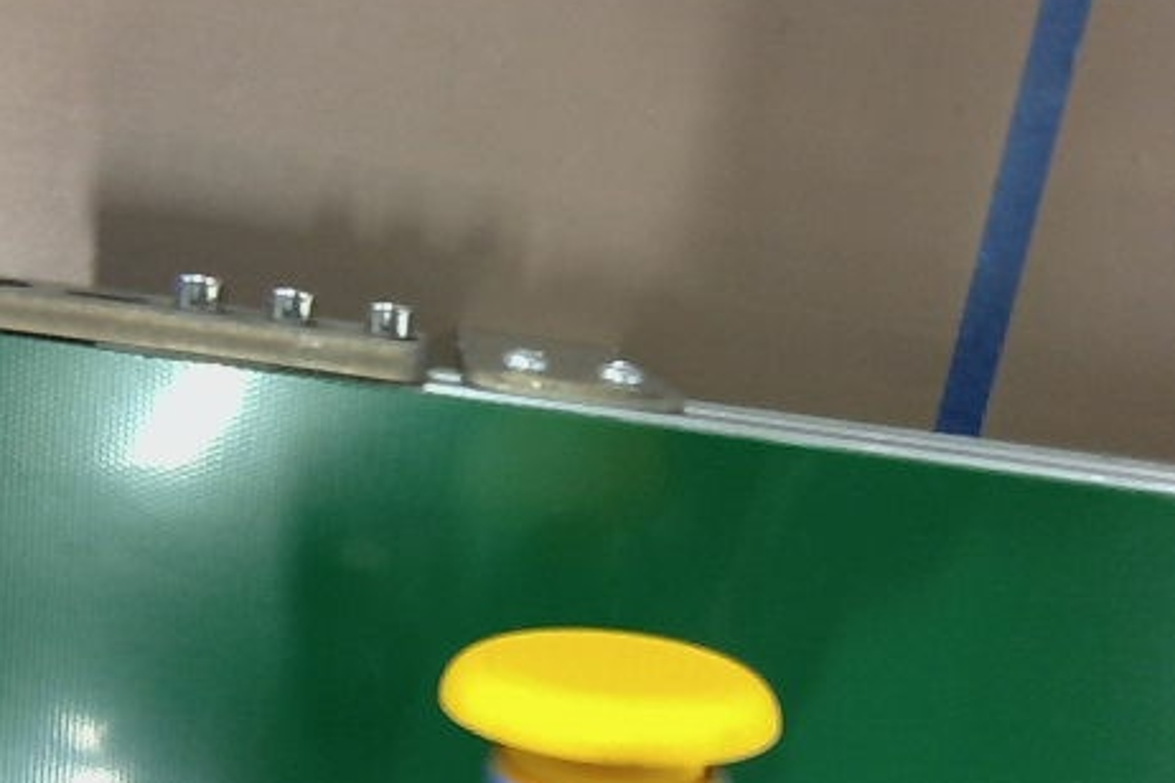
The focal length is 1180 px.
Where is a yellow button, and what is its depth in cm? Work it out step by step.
Location: (624, 702)
Edges: (451, 714), (779, 714)
Span in pixels = 779 − 451 = 328 px
Real span ≈ 4.0 cm
Distance = focal length × real span ÷ span in pixels = 1180 × 4.0 ÷ 328 = 14.4 cm
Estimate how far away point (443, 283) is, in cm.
23.7
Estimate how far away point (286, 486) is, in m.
0.17
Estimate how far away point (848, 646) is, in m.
0.18
